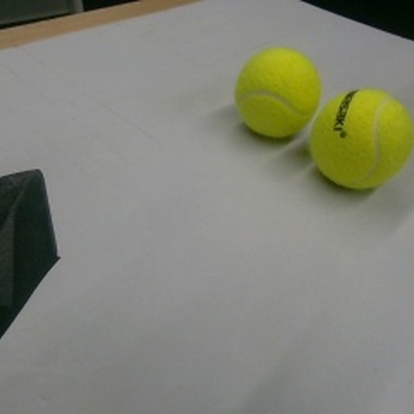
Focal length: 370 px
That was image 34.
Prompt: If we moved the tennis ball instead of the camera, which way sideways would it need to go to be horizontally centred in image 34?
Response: left

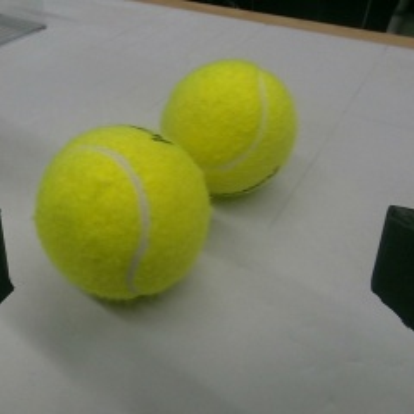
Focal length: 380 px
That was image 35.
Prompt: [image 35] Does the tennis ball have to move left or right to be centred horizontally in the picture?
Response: right

